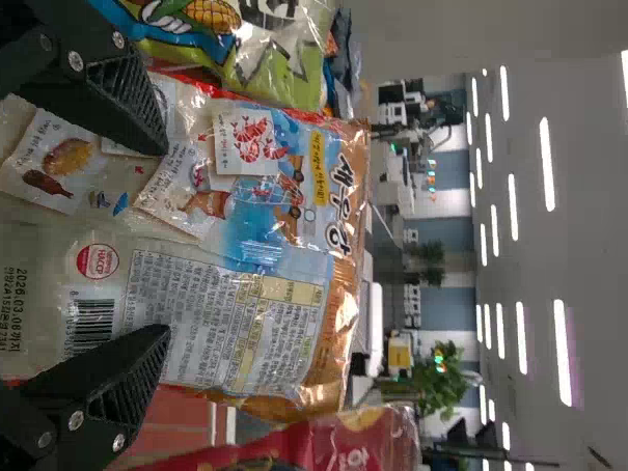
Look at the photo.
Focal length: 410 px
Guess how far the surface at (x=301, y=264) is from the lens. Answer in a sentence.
The depth is 17.7 cm.
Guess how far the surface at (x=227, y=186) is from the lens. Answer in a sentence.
The depth is 16.4 cm.
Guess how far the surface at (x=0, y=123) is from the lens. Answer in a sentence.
The depth is 14.8 cm.
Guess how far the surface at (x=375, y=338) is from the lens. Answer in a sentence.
The depth is 312.0 cm.
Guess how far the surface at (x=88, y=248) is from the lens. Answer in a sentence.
The depth is 14.6 cm.
